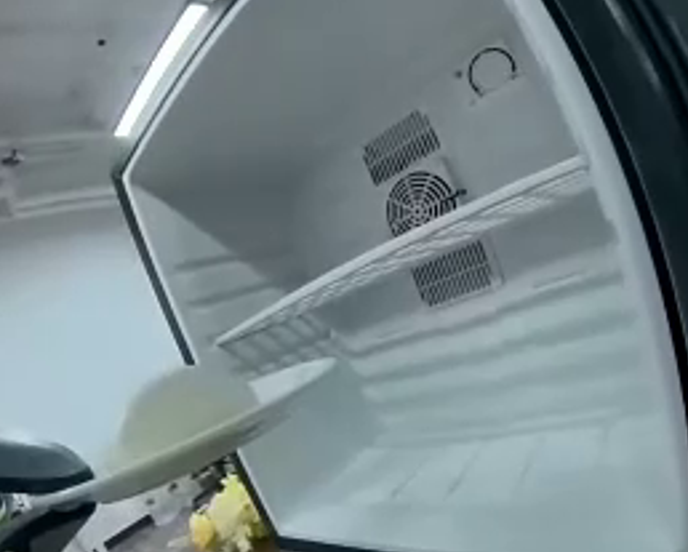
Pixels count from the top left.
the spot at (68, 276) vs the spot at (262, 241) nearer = spot at (262, 241)
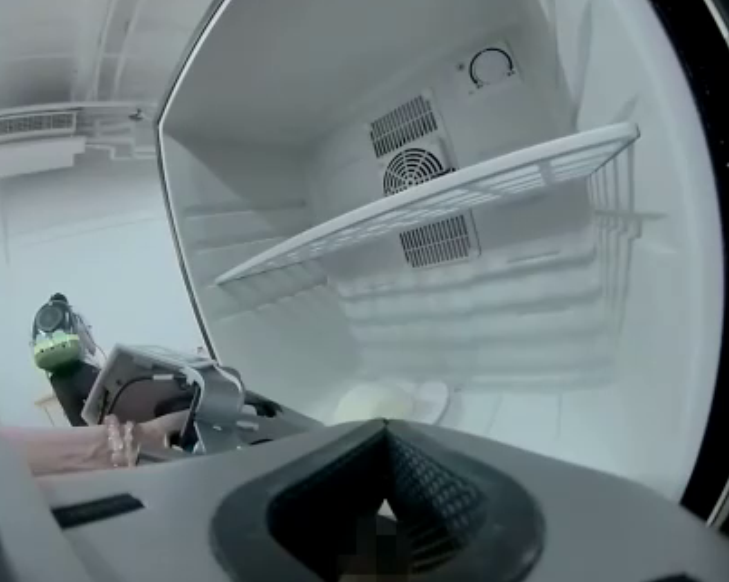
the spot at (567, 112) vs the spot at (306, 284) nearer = spot at (567, 112)
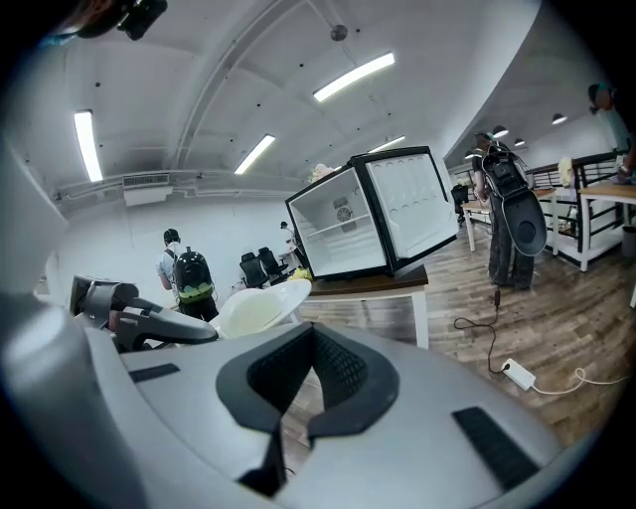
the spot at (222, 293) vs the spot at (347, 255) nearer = spot at (347, 255)
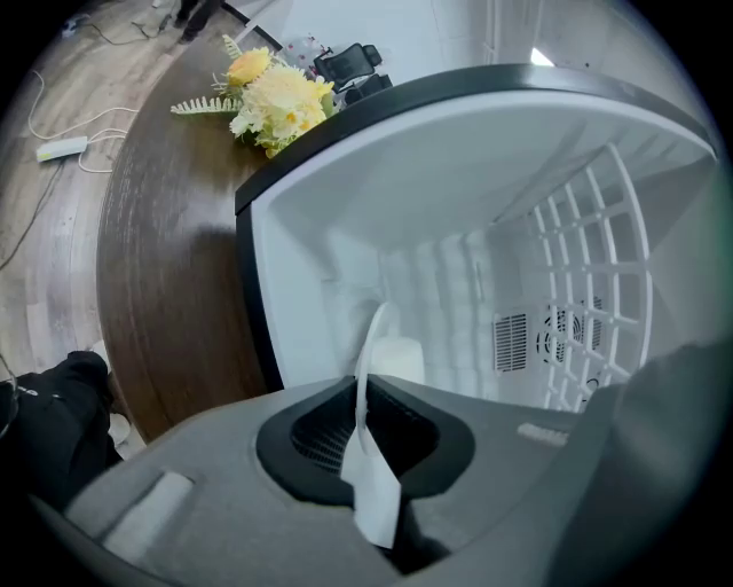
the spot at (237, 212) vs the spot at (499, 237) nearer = spot at (237, 212)
